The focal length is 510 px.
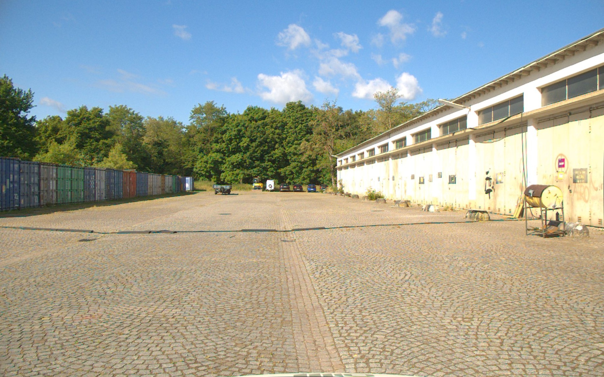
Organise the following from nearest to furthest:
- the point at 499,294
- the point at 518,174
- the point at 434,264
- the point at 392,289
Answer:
the point at 499,294 < the point at 392,289 < the point at 434,264 < the point at 518,174

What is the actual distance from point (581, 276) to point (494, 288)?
5.49 ft

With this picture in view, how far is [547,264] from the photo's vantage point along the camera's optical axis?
896 centimetres

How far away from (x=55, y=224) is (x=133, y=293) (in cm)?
1446

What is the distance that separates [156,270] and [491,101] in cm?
1886

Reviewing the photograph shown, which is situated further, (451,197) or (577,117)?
(451,197)

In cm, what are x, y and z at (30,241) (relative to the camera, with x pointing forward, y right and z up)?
(1442, -786, -151)

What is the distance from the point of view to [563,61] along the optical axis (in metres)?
17.5

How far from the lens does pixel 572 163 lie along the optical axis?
680 inches

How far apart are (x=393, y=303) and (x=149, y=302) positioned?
10.3 ft

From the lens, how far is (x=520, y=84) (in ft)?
67.5

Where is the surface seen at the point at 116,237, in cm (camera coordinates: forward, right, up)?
(1566, -587, -153)

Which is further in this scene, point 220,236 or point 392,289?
point 220,236

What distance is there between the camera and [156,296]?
703cm

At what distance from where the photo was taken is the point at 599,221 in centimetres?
1588

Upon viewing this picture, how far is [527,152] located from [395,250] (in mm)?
11307

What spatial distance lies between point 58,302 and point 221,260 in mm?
4178

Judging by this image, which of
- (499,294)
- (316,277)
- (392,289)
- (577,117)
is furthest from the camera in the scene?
(577,117)

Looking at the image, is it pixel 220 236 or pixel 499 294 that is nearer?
pixel 499 294

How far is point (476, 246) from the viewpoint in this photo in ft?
38.4

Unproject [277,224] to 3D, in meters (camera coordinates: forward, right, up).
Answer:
(19.82, -1.16, -1.45)

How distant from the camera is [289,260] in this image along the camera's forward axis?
418 inches

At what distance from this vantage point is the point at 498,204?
23004 millimetres
